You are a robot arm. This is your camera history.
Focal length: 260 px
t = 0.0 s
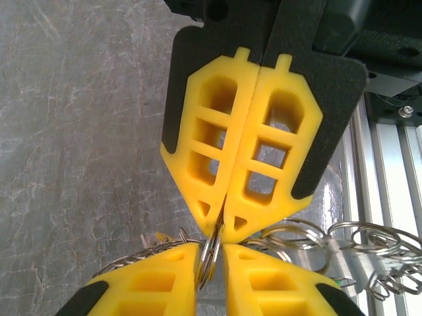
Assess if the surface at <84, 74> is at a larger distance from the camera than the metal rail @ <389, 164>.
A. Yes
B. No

A

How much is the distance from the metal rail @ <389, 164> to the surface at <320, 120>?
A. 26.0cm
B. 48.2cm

A

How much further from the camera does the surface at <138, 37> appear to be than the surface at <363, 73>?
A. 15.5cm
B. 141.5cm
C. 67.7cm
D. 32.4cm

D

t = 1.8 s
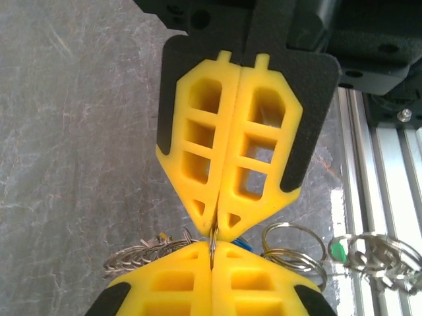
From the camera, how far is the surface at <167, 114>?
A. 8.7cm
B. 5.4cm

A

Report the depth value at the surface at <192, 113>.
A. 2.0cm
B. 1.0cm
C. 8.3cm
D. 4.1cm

C

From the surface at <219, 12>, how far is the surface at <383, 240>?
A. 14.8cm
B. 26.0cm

B

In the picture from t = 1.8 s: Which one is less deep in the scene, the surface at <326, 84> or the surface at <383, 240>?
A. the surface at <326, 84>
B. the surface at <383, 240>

A

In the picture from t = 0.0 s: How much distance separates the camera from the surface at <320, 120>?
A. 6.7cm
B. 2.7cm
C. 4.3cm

A

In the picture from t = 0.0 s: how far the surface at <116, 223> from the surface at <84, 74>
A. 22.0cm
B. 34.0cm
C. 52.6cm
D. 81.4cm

A

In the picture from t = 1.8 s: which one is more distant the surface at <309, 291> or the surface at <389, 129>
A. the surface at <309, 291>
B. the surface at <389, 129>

B

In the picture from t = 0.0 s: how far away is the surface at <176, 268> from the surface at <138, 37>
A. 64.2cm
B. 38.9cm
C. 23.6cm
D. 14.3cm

B

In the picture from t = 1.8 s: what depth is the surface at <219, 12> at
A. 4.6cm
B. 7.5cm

B

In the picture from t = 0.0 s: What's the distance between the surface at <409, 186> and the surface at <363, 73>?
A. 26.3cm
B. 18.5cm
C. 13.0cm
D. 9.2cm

A

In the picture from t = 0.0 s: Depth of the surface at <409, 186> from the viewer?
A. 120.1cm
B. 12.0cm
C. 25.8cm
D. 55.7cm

C

